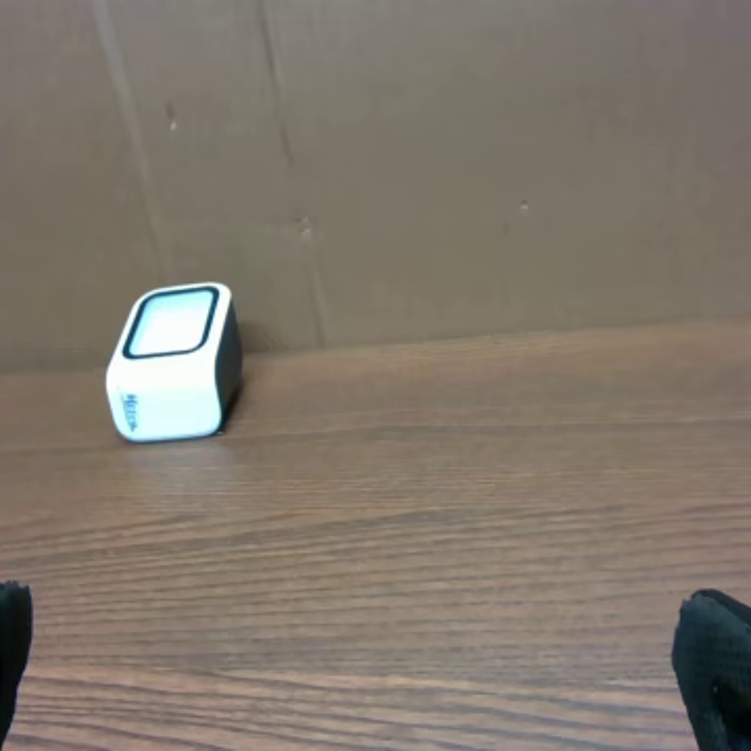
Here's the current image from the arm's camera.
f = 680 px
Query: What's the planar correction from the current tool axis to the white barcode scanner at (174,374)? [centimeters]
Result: It's 13.9cm to the left and 14.1cm down in the gripper's frame.
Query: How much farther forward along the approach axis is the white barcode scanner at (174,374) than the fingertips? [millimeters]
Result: 389mm.
